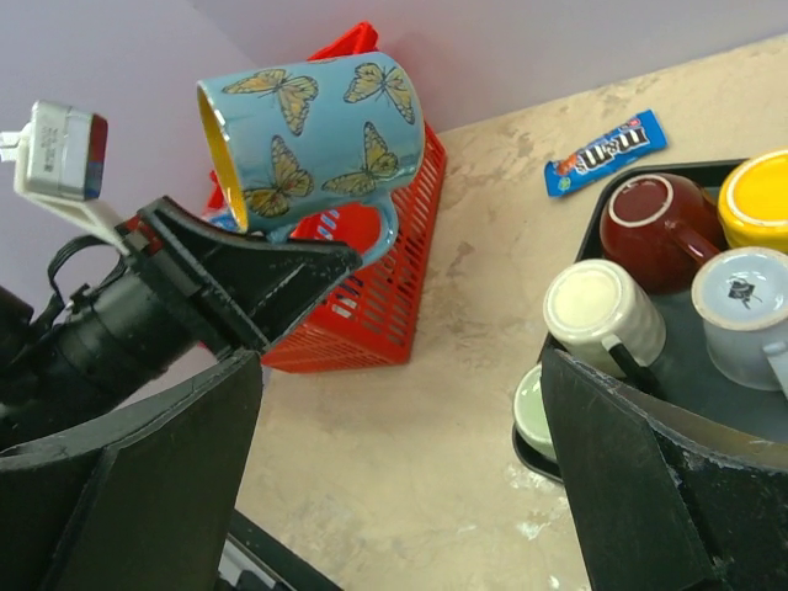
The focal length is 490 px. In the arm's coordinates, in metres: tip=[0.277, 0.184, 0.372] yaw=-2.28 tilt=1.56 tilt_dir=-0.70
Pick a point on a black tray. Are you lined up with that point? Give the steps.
Black tray: pixel (693, 384)
Spot straight below the gripper: (704, 552)
Gap right in the picture ≈ 0.038 m (measured in the arm's xy plane; from this camera angle, the point appears left of the landing spot)
Gap up in the picture ≈ 0.126 m
Picture right, in the arm's axes = (cos(yaw), sin(yaw)) = (cos(-2.28), sin(-2.28)) = (-0.651, -0.759)
Picture up, in the arm's axes = (-sin(yaw), cos(yaw)) = (0.759, -0.651)
Move = gap right · picture right + gap up · picture up = 0.038 · (-0.651, -0.759) + 0.126 · (0.759, -0.651) = (0.071, -0.111) m
Goal = tip + move = (0.277, 0.184) + (0.071, -0.111) = (0.348, 0.073) m
Length of the move = √(0.071² + (-0.111)²) = 0.132 m
Lined up (within 0.02 m)? 0.132 ≥ 0.02, so no
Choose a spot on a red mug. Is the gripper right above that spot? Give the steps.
Red mug: pixel (660, 230)
Spot straight below the gripper: (704, 552)
Gap right in the picture ≈ 0.070 m (measured in the arm's xy plane; from this camera angle, the point appears left of the landing spot)
Gap up in the picture ≈ 0.232 m
Picture right, in the arm's axes = (cos(yaw), sin(yaw)) = (cos(-2.28), sin(-2.28)) = (-0.651, -0.759)
Picture up, in the arm's axes = (-sin(yaw), cos(yaw)) = (0.759, -0.651)
Move = gap right · picture right + gap up · picture up = 0.070 · (-0.651, -0.759) + 0.232 · (0.759, -0.651) = (0.131, -0.204) m
Goal = tip + move = (0.277, 0.184) + (0.131, -0.204) = (0.408, -0.020) m
Length of the move = √(0.131² + (-0.204)²) = 0.242 m
Lined up (within 0.02 m)? 0.242 ≥ 0.02, so no
